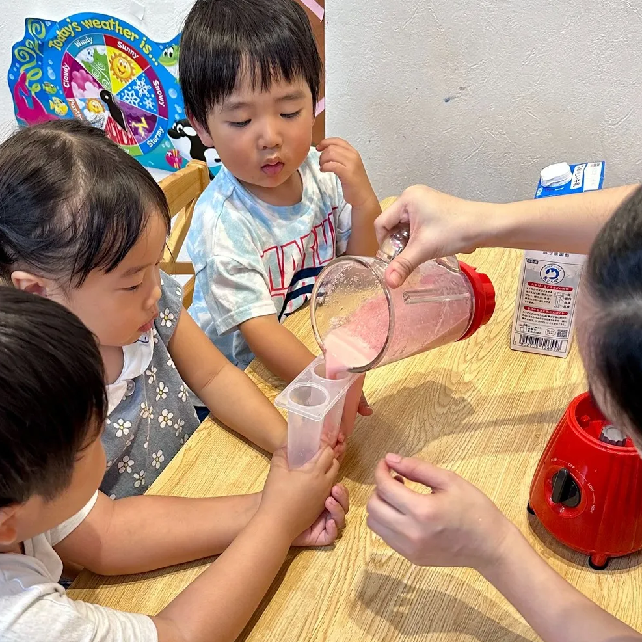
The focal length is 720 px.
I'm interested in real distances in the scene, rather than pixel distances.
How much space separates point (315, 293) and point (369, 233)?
513mm

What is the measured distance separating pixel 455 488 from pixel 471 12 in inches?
36.3

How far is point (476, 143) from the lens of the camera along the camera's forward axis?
1345mm

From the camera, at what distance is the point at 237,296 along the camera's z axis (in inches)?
40.5

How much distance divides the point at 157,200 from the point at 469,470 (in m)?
0.46

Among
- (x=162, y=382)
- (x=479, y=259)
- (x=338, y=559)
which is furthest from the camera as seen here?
(x=479, y=259)

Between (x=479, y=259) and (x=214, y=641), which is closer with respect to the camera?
(x=214, y=641)

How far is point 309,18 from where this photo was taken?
134 cm

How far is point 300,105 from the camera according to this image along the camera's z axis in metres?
1.07

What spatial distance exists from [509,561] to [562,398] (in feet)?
1.03

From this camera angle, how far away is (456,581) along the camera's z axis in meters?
0.66

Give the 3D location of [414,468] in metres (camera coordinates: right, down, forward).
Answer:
(0.08, 0.13, 0.63)

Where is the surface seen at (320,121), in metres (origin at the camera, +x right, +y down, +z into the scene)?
(0.00, -0.41, 1.48)

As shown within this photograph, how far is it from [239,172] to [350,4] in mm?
468

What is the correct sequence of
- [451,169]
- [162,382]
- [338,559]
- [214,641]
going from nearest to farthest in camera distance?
[214,641]
[338,559]
[162,382]
[451,169]

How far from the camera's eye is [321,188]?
1223 millimetres

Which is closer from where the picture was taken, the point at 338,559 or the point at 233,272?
the point at 338,559

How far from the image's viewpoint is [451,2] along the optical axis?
4.05 feet

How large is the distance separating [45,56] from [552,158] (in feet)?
4.03

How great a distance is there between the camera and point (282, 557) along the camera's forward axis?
2.16ft

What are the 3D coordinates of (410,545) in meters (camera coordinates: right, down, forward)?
(0.07, 0.19, 0.60)

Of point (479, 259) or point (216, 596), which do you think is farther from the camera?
point (479, 259)

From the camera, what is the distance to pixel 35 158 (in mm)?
751
